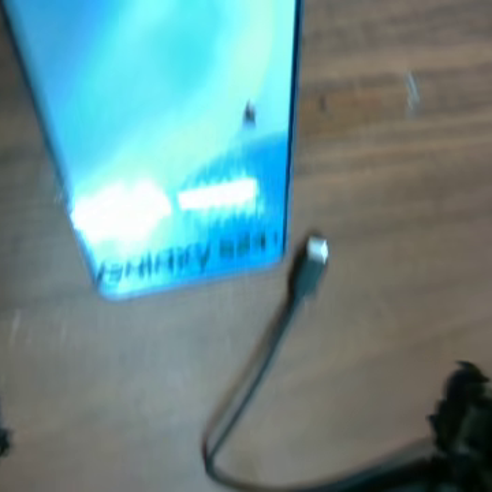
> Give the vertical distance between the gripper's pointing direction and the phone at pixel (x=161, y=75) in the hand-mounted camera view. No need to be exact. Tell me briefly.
Jog 61 mm up.
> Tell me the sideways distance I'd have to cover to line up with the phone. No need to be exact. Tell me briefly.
Looks like 11 mm to the left.
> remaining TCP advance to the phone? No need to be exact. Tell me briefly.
Still 56 mm.
